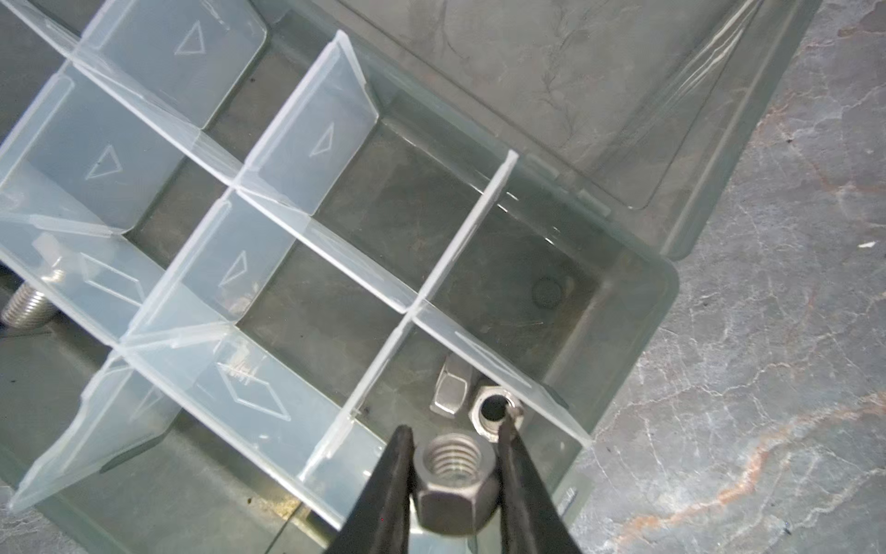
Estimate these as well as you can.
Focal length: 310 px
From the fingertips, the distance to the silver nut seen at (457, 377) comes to 62 mm.
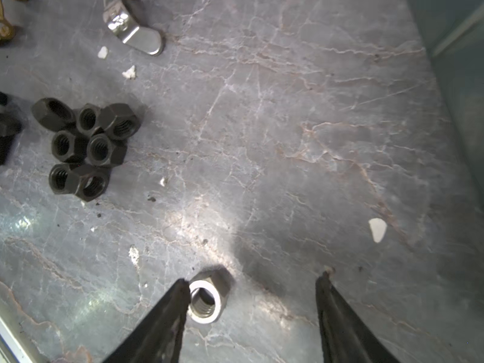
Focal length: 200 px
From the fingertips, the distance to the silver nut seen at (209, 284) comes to 35 mm.
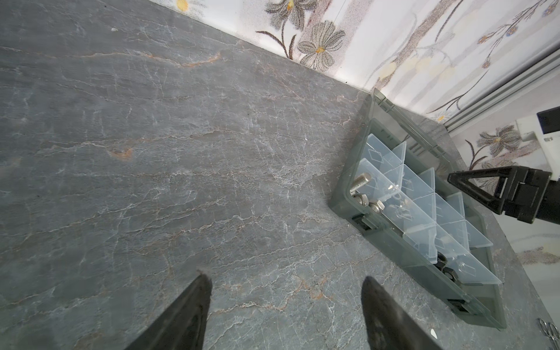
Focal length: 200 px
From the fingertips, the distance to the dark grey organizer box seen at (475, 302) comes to 331 mm.
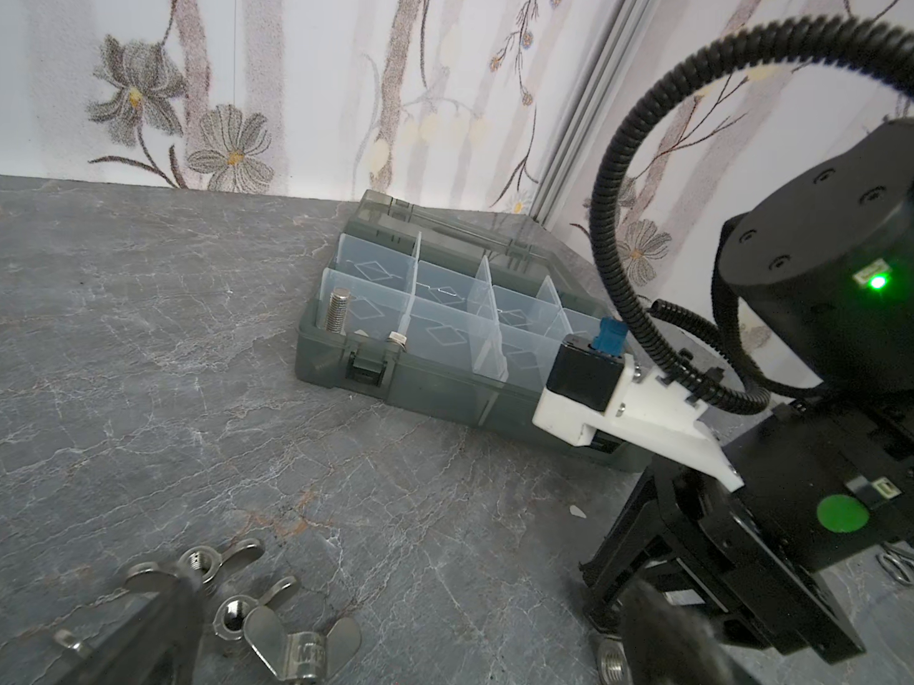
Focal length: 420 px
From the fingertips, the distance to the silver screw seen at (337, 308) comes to 239 mm.
